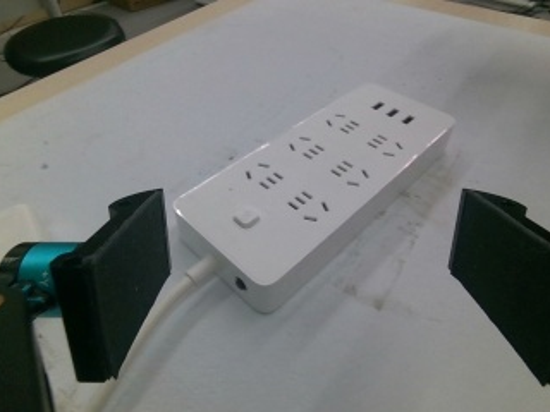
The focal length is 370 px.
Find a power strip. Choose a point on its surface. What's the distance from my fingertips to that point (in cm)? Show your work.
Where the fingertips would meet: at (308, 230), depth ≈ 11.4 cm
Power strip: at (277, 212), depth ≈ 22.5 cm
Ahead = object depth − fingertip depth = 22.5 − 11.4 = 11.1 cm
Right of the fingertips ≈ -0.9 cm
Down from the fingertips ≈ -0.4 cm
Straight-line distance = √(ahead² + right² + down²) = √(11.1² + (-0.9)² + (-0.4)²) = 11.1 cm
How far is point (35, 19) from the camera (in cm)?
189.1
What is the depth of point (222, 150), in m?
0.31
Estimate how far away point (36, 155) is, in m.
0.31
